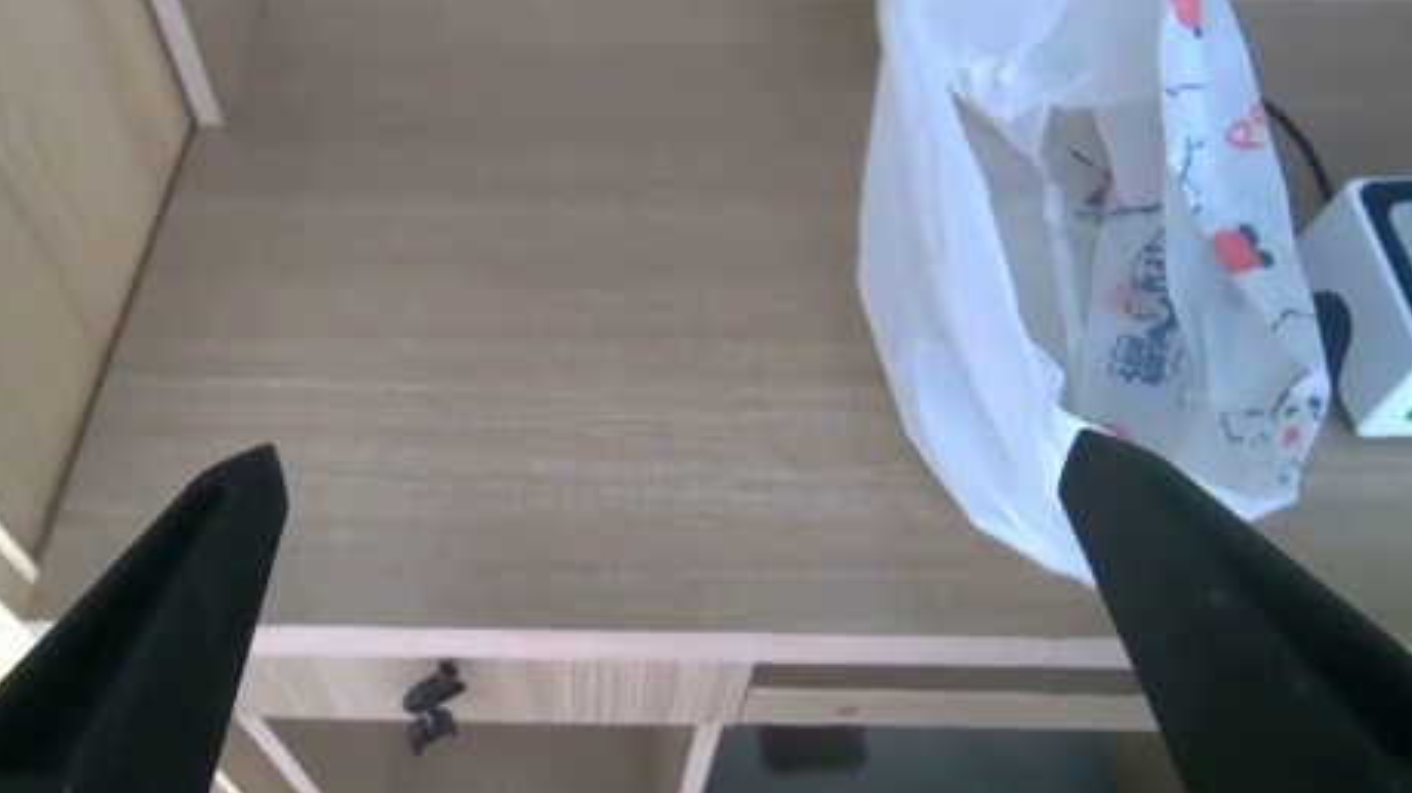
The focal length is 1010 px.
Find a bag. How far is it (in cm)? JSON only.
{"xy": [1068, 287], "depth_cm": 52.0}
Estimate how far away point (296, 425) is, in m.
0.471
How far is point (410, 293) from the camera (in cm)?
51.9
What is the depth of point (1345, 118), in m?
0.604
